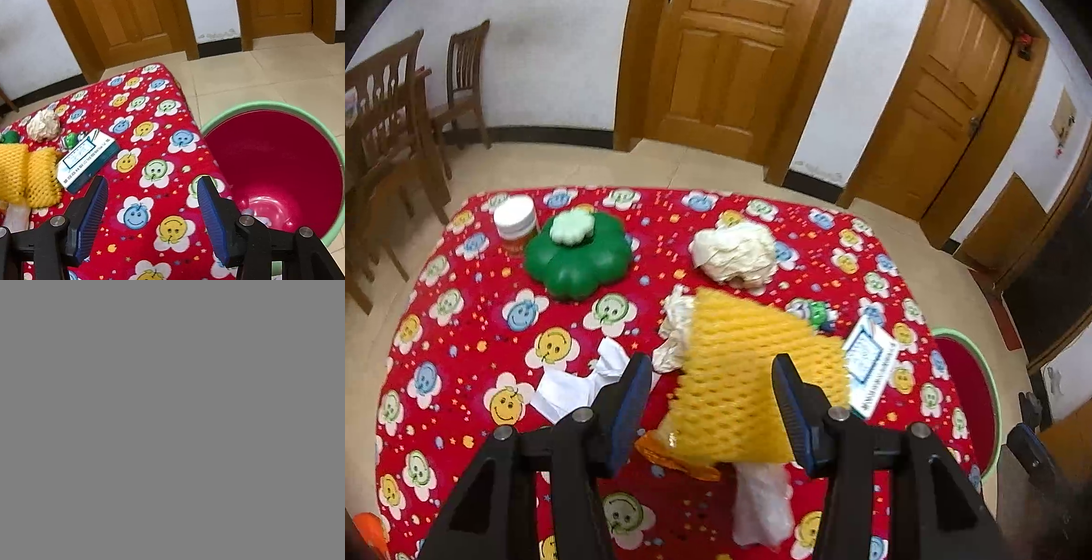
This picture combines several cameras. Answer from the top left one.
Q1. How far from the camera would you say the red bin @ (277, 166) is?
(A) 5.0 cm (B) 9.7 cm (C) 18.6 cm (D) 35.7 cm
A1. (D)

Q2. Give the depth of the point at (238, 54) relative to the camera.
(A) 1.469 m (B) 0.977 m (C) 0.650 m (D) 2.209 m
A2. (A)

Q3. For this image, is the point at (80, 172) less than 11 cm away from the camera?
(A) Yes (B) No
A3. (B)

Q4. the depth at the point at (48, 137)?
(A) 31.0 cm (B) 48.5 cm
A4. (A)

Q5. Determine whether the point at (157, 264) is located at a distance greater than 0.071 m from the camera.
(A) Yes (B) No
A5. (A)

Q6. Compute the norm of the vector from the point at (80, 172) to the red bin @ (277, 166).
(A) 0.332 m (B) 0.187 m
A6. (A)

